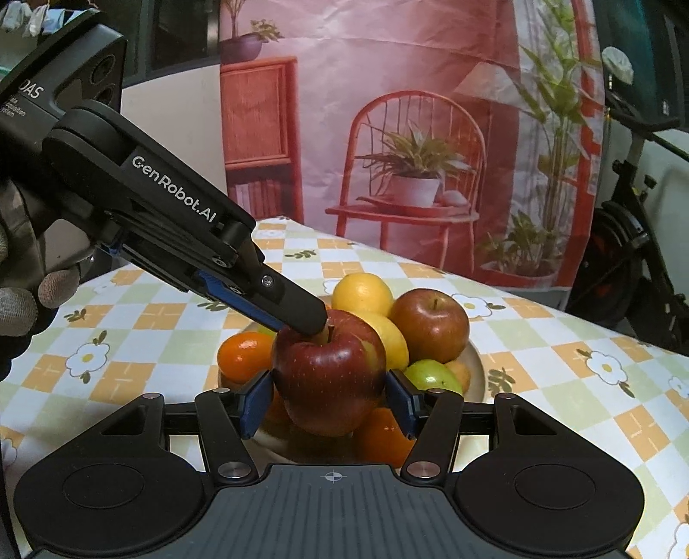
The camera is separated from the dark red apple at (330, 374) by 12 cm.
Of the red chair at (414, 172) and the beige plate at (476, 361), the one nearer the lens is the beige plate.
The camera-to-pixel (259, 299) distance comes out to 13 cm.
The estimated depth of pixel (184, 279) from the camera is 16 cm.
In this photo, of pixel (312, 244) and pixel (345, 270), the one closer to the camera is pixel (345, 270).
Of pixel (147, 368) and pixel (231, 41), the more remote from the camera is pixel (231, 41).
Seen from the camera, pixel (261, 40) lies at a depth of 62 cm.
